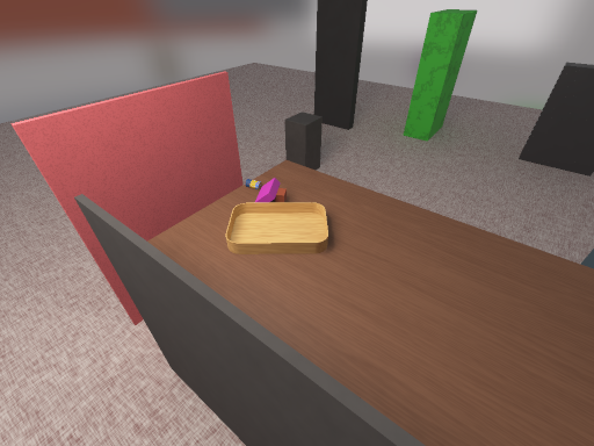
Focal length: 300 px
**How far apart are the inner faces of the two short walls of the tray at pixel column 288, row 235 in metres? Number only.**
0.31

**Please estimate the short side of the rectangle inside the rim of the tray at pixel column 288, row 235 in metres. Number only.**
0.20

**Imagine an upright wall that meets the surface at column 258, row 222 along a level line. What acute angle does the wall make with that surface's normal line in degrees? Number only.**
0

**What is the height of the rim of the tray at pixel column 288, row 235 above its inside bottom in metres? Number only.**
0.04

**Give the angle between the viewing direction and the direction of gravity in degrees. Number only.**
51

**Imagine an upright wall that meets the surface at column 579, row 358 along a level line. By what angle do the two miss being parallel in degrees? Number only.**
90

